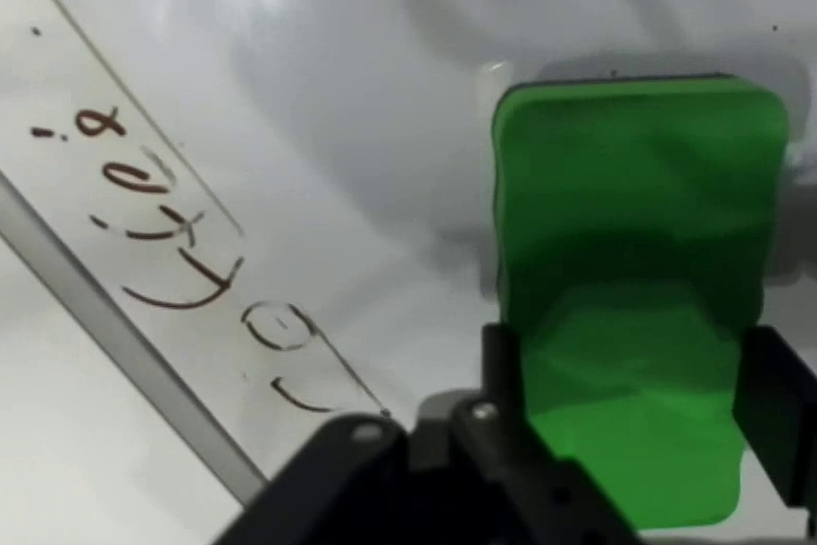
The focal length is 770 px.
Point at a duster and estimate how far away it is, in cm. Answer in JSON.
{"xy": [643, 148], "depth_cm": 14.4}
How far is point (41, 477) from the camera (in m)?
0.254
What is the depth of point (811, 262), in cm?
18.1
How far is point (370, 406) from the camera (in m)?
0.219
